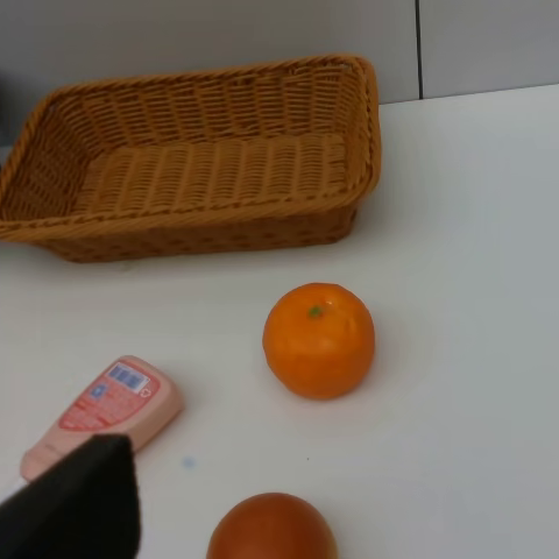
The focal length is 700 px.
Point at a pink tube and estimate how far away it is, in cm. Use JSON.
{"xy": [99, 414], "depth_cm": 42.3}
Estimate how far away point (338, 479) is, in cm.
41.3
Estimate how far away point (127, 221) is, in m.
0.490
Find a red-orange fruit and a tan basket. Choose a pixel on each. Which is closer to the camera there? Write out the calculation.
Red-orange fruit: at (274, 532), depth ≈ 32.6 cm
Tan basket: at (195, 228), depth ≈ 50.9 cm
Compare the depths: 32.6 < 50.9
Closer to the camera: red-orange fruit
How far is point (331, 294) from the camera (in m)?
0.437
